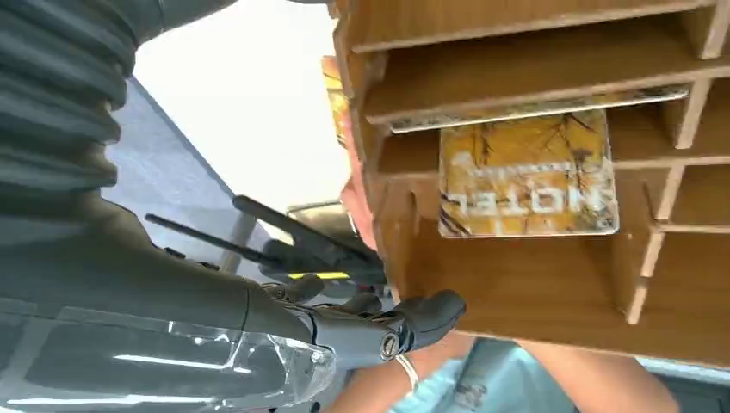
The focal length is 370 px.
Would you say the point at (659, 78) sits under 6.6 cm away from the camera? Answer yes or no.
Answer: No.
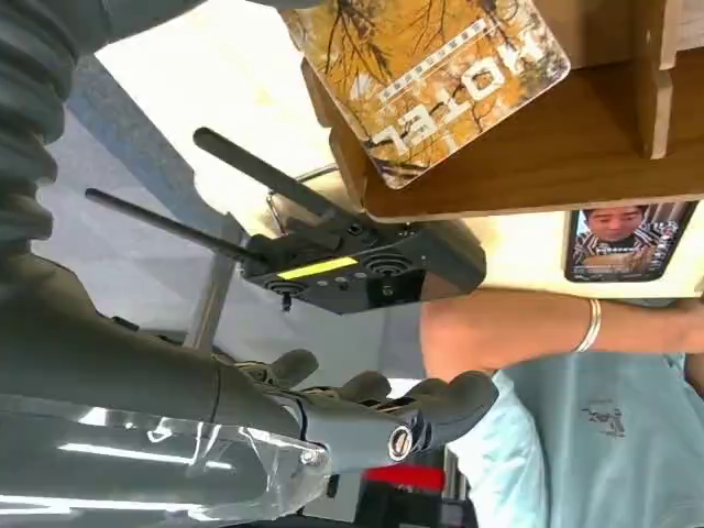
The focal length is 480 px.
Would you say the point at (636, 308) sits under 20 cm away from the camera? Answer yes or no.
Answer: No.
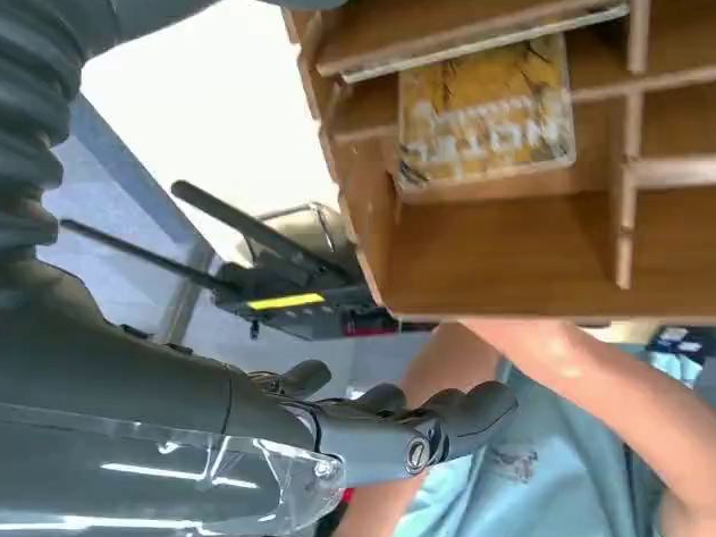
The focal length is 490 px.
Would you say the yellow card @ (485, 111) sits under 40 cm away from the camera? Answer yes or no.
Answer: Yes.
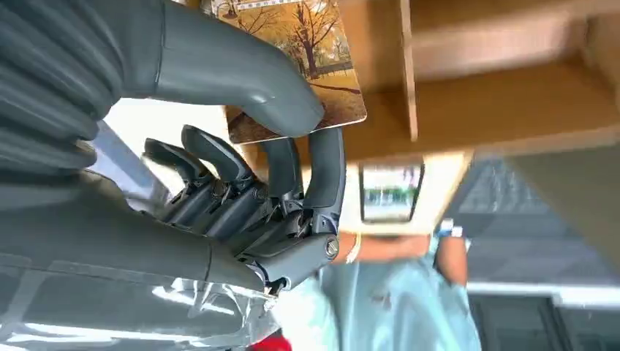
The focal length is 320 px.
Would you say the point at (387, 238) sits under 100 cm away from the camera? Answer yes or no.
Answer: Yes.
